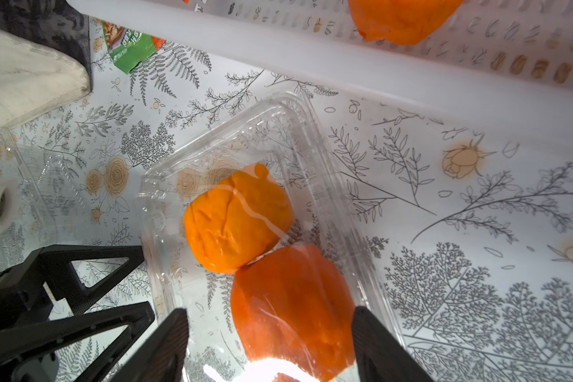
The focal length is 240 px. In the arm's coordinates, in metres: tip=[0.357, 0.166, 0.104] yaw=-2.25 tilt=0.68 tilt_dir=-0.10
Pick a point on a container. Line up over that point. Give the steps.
Container: pixel (271, 136)
Going straight down, the gripper lands at: (292, 296)
Gap right in the image ≈ -0.037 m
Gap up in the image ≈ 0.096 m
Image right, in the arm's axes = (cos(yaw), sin(yaw)) = (cos(-2.25), sin(-2.25)) = (-0.628, -0.778)
Image up, in the arm's axes = (-sin(yaw), cos(yaw)) = (0.778, -0.628)
Move = gap right * image right + gap up * image up = -0.037 * (-0.628, -0.778) + 0.096 * (0.778, -0.628) = (0.098, -0.032) m
New position = tip + move = (0.357, 0.166) + (0.098, -0.032) = (0.455, 0.134) m
Distance to move = sqrt(0.098^2 + (-0.032)^2) = 0.103 m
Lined up before the move (within 0.02 m)? 0.103 >= 0.02, so no
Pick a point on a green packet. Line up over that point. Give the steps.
Green packet: pixel (131, 45)
Going straight down, the gripper lands at: (292, 296)
Gap right in the image ≈ -0.201 m
Gap up in the image ≈ 0.207 m
Image right, in the arm's axes = (cos(yaw), sin(yaw)) = (cos(-2.25), sin(-2.25)) = (-0.628, -0.778)
Image up, in the arm's axes = (-sin(yaw), cos(yaw)) = (0.778, -0.628)
Move = gap right * image right + gap up * image up = -0.201 * (-0.628, -0.778) + 0.207 * (0.778, -0.628) = (0.287, 0.026) m
New position = tip + move = (0.357, 0.166) + (0.287, 0.026) = (0.644, 0.192) m
Distance to move = sqrt(0.287^2 + 0.026^2) = 0.288 m
Lined up before the move (within 0.02 m)? 0.288 >= 0.02, so no
